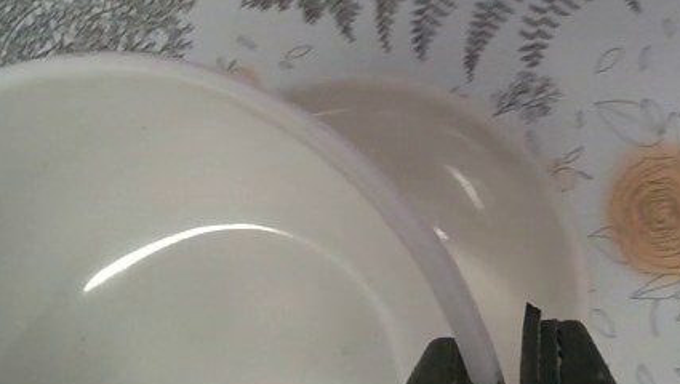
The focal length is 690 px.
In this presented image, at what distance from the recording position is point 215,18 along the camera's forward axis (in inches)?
9.61

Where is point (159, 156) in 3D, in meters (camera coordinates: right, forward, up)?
(-0.031, 0.130, 0.007)

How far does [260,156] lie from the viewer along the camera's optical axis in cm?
12.8

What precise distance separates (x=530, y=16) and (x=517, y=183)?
0.060m

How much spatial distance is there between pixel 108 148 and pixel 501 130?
141mm

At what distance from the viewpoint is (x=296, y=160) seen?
0.418 feet

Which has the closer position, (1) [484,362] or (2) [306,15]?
(1) [484,362]

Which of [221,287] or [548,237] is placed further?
[548,237]

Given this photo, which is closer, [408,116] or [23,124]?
[23,124]

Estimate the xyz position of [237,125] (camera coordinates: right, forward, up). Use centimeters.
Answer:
(-1.7, 12.3, 1.2)

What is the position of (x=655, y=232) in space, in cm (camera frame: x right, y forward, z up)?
(10.8, 22.3, -1.5)

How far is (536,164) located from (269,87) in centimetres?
9.5

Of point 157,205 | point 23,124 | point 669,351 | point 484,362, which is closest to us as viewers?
point 484,362

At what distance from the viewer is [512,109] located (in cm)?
23.1

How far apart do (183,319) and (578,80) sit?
0.511ft

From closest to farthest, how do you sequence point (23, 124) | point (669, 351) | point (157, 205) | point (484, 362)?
point (484, 362) < point (23, 124) < point (157, 205) < point (669, 351)

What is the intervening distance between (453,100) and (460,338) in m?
0.159

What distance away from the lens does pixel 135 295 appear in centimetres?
14.5

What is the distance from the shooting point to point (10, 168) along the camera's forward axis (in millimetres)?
125

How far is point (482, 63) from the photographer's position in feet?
0.767

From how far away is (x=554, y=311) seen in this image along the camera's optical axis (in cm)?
22.4

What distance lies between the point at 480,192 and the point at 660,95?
0.242ft

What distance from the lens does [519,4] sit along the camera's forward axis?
9.23 inches
